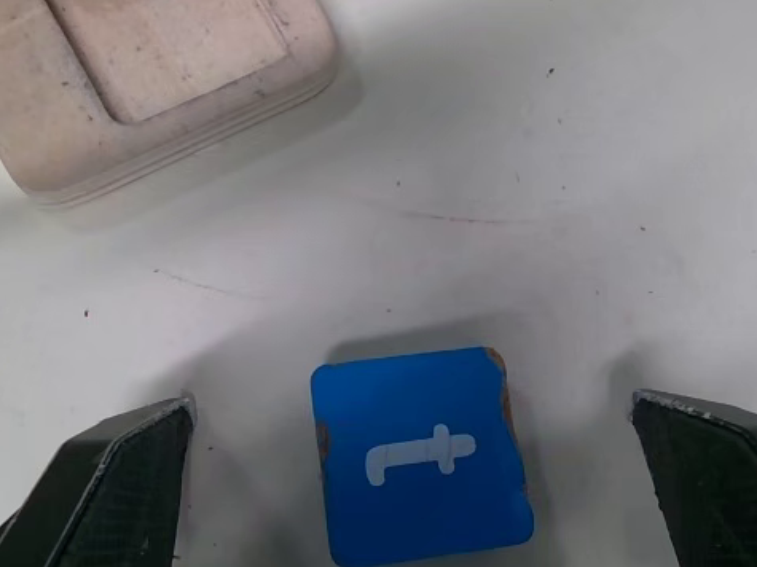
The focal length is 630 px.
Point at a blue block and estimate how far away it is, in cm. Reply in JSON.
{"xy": [421, 462], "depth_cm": 9.3}
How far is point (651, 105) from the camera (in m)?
0.126
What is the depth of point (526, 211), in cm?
11.9
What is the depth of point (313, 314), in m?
0.112
